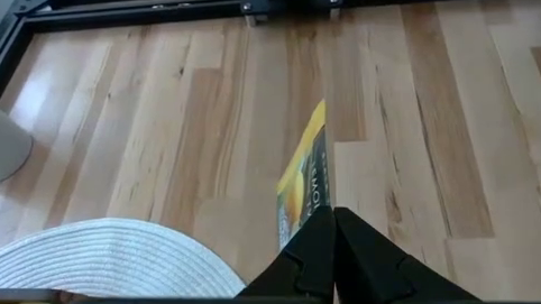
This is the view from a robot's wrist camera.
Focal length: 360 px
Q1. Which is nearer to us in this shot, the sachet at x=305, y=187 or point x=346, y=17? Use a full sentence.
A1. Weighing the sachet at x=305, y=187 against point x=346, y=17 for camera distance, the nearer is the sachet at x=305, y=187.

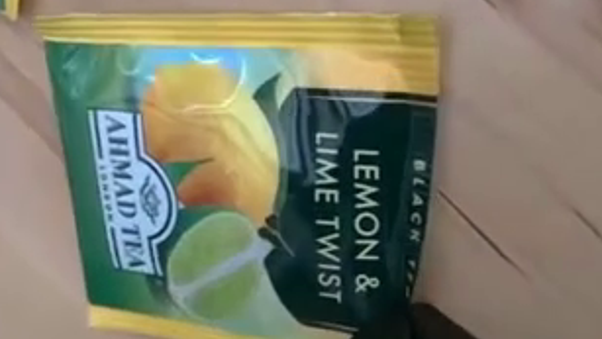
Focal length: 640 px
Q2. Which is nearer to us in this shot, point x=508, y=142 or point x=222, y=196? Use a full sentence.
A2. Weighing point x=508, y=142 against point x=222, y=196 for camera distance, the nearer is point x=508, y=142.

